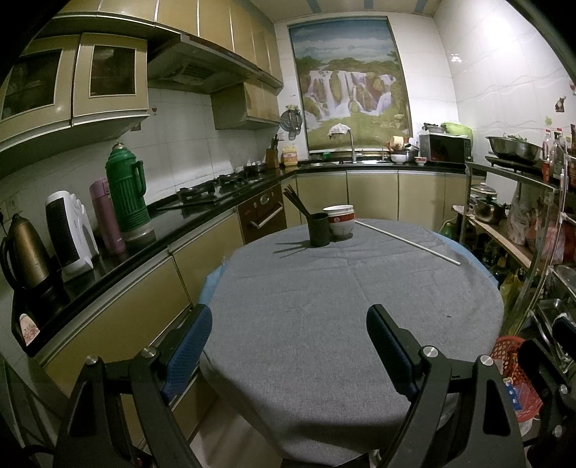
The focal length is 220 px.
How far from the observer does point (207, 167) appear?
156.9 centimetres

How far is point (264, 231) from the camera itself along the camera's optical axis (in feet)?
4.115

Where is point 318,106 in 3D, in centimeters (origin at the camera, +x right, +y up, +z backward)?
(32.7, 147.4, -196.6)

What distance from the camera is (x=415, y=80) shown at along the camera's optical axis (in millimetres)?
1487

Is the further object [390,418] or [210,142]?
[210,142]

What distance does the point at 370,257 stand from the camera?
661 millimetres

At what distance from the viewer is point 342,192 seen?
1746mm

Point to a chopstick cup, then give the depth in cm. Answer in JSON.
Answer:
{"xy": [319, 234], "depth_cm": 76.8}

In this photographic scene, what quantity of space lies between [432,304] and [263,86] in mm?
2151

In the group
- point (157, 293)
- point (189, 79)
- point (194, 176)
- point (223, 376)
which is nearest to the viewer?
point (223, 376)

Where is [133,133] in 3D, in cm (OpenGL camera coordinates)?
(-86.5, 63.7, -88.9)

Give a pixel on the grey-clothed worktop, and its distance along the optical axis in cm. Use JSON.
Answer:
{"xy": [324, 324], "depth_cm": 44.3}

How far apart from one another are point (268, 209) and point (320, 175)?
0.695 meters

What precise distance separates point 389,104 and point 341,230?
74.54 inches

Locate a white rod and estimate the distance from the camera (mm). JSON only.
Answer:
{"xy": [406, 241], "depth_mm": 716}

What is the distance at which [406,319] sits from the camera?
1.323ft

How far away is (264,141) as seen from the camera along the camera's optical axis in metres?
2.229

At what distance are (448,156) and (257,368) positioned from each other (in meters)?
2.067

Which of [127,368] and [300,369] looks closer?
[127,368]

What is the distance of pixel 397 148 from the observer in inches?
67.58
